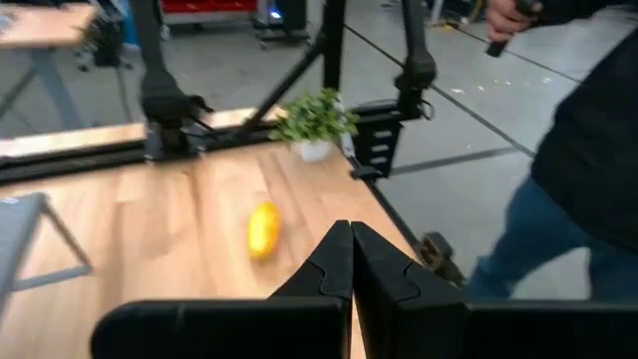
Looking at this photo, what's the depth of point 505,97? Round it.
Roughly 308 centimeters.
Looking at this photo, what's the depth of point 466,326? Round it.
Roughly 4 centimeters.
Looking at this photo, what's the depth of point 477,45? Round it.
Roughly 433 centimeters.
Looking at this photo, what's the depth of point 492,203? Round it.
Roughly 189 centimeters.
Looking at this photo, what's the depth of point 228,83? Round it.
Roughly 302 centimeters.
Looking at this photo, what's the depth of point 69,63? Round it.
Roughly 313 centimeters.
